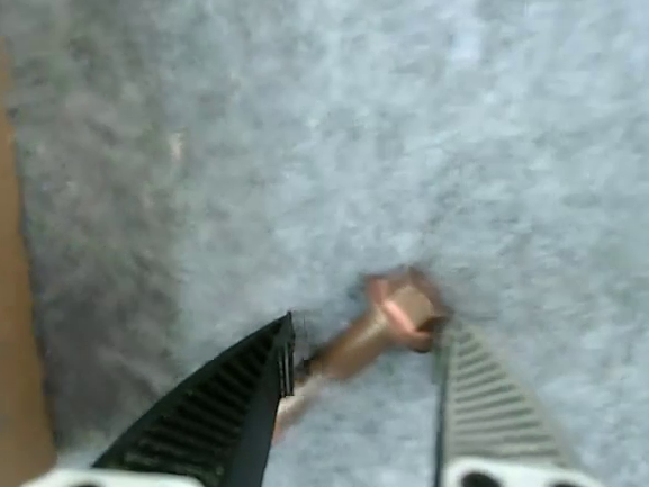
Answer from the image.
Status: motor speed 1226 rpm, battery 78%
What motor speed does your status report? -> 1226 rpm
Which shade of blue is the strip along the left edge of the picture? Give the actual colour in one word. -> Brown
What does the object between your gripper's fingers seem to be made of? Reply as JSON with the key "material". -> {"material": "metal"}
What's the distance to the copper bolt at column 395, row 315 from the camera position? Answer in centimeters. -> Estimated at 11.3 centimetres.
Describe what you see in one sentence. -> A blurry copper-coloured, bolt-like object lies on a mottled grey surface between two ridged gripper fingers.
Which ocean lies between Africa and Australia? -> The Indian Ocean lies between Africa and Australia.
